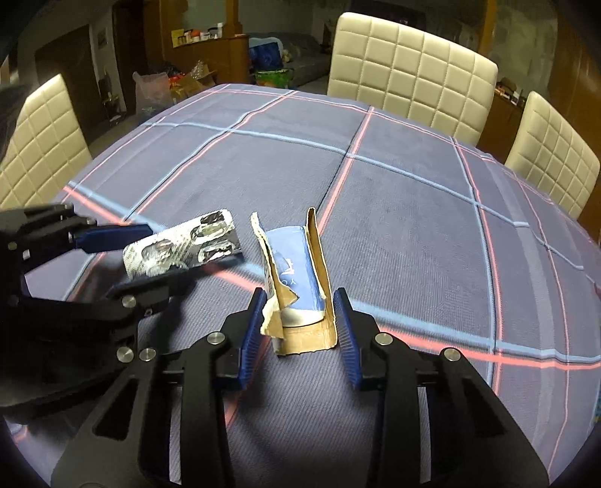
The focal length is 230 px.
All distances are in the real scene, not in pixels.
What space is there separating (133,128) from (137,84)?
87.9 centimetres

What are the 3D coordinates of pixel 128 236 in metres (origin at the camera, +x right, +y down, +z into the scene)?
(-0.114, -0.003, 0.123)

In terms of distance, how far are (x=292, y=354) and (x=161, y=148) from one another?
0.270m

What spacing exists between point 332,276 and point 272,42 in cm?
280.8

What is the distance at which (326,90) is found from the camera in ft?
9.184

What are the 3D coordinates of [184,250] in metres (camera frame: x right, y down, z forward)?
(-0.066, 0.006, 0.120)

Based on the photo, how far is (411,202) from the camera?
19.2cm

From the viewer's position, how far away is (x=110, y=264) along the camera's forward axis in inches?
5.22

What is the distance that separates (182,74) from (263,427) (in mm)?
2689

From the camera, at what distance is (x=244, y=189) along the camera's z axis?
18.8 cm

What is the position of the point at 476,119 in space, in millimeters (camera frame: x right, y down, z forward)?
(413, -283, 369)

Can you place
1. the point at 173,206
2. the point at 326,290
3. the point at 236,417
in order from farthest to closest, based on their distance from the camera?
the point at 173,206 → the point at 326,290 → the point at 236,417

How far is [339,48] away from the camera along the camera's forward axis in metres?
0.386

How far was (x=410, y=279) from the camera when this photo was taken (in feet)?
0.469

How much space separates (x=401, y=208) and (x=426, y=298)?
0.273 feet

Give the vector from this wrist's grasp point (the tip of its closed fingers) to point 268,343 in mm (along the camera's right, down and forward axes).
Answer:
(-18, 18, -15)

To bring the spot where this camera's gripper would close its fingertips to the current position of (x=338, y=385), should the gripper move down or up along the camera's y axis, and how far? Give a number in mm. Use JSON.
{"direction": "down", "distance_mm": 38}

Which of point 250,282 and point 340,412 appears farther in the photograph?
point 250,282

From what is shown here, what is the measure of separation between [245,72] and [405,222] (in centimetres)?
228.3

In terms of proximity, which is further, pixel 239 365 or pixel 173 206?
pixel 173 206

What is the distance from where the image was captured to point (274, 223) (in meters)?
0.166

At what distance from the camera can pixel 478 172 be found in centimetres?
25.4

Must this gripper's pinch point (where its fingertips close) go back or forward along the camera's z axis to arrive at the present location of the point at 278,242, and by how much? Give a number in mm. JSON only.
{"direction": "forward", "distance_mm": 19}

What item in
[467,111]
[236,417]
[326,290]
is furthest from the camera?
[467,111]

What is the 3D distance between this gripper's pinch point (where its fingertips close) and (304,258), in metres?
0.028

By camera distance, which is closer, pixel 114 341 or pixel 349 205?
pixel 114 341

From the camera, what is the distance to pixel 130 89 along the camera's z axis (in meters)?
2.106
